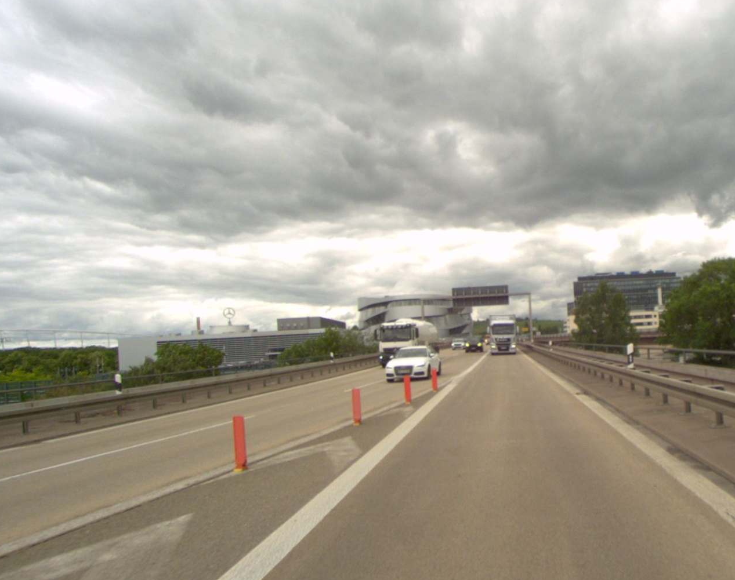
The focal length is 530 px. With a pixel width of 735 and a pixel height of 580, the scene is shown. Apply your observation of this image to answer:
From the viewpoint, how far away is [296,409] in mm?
15907

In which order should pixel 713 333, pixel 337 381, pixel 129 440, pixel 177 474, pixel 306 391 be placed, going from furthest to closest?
pixel 713 333
pixel 337 381
pixel 306 391
pixel 129 440
pixel 177 474

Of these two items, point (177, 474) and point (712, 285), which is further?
point (712, 285)

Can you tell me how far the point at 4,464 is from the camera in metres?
11.6

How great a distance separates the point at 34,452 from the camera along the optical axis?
517 inches

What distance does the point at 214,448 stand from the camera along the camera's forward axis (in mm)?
10278

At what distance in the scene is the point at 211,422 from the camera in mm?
14874

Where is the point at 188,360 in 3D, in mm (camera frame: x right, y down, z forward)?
(-20754, 8976, 72550)

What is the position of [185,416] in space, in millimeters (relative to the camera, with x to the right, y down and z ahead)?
(-5105, 3829, 17349)

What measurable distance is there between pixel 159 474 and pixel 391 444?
10.7 feet

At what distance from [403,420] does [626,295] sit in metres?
62.5

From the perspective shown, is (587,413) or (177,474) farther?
(587,413)

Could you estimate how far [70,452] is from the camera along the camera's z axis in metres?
12.3

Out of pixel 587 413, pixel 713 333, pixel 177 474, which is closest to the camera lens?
pixel 177 474

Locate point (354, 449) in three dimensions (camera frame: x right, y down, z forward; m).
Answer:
(-0.14, 2.52, 8.49)

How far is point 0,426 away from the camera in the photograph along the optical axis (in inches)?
545

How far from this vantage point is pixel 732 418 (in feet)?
17.9

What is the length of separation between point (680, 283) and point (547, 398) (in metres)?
70.9

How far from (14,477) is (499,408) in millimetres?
8617

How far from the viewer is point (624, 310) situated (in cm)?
6324

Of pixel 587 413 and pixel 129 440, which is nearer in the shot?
pixel 587 413

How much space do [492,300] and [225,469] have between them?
6673cm

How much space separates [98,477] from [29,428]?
8.27m
